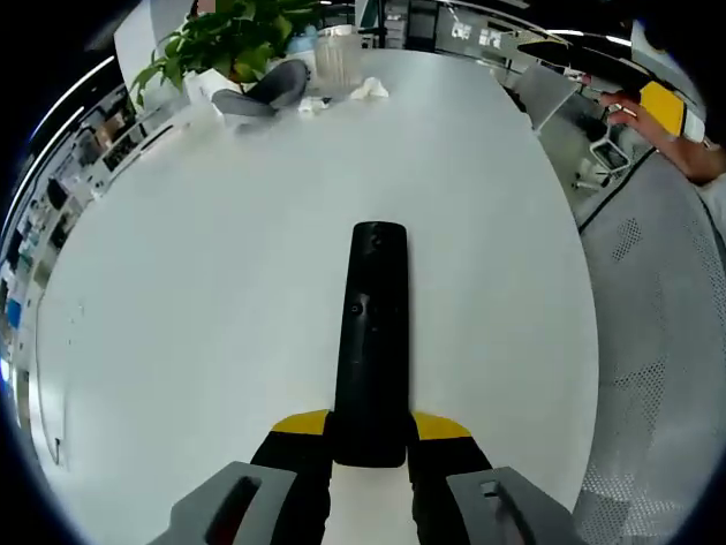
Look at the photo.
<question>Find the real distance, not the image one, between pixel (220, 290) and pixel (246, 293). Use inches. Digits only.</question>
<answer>1.0</answer>
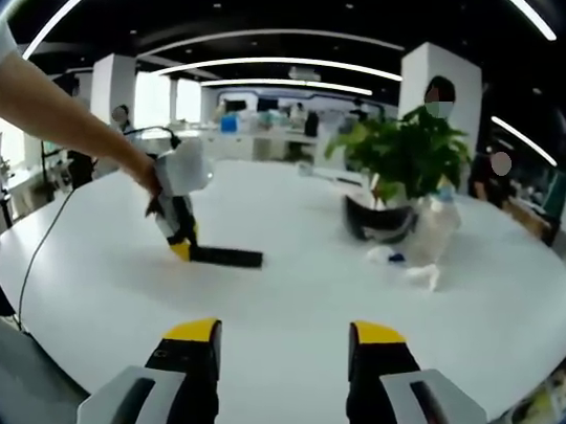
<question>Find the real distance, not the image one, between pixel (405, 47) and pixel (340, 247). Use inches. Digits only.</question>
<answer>151.9</answer>
